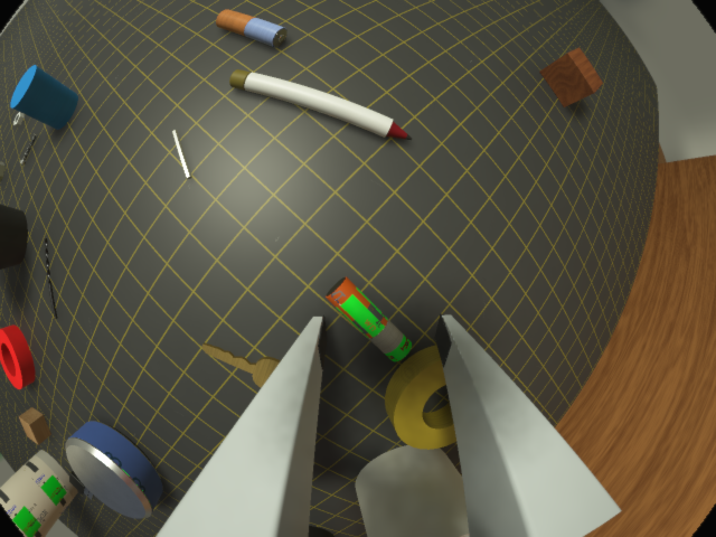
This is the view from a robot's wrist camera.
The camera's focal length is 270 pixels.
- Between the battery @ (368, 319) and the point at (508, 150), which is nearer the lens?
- It's the battery @ (368, 319).
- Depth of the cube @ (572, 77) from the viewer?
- 12.8 cm or so.
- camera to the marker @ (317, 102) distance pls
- It's roughly 11.7 cm from the lens.
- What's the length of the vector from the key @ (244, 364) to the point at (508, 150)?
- That's roughly 20.9 cm.
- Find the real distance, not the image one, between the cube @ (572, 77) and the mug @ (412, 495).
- ~31.9 cm
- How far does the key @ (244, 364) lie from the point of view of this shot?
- About 12.7 cm.
